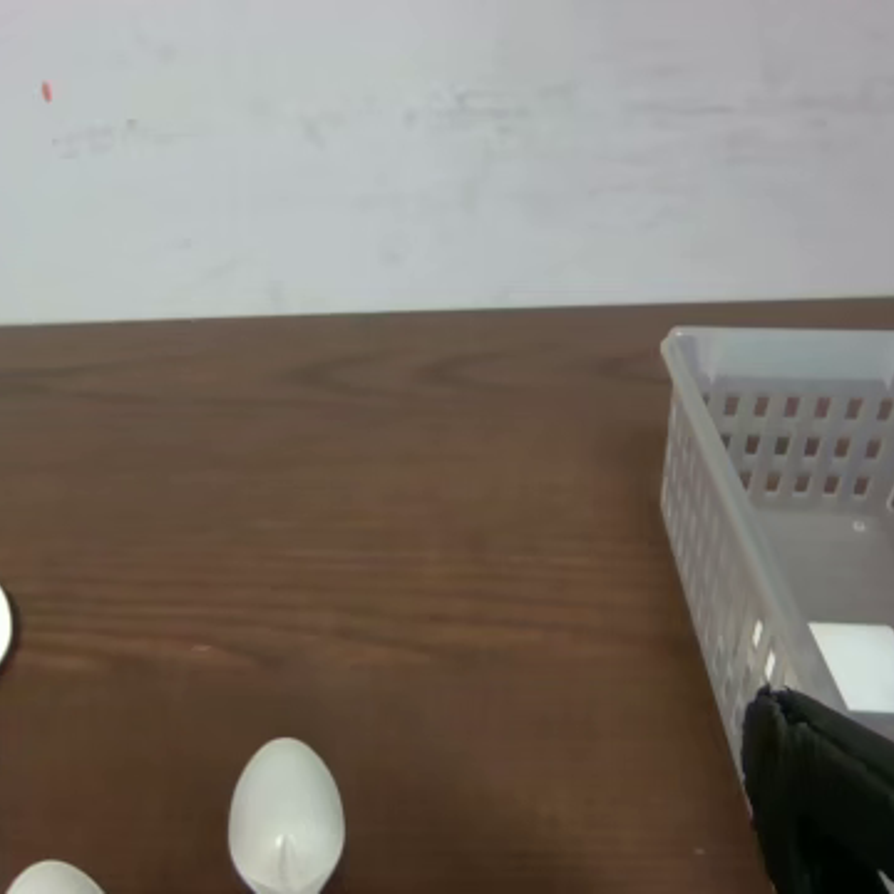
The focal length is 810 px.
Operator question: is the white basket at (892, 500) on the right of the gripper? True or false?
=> True.
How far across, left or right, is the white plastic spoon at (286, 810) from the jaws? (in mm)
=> 22 mm to the left.
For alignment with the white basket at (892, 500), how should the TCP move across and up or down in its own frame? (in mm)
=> 250 mm to the right; 113 mm down.
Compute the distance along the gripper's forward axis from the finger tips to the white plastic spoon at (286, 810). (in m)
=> 0.116 m.
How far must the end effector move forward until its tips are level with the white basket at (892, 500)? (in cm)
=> 25.3 cm.
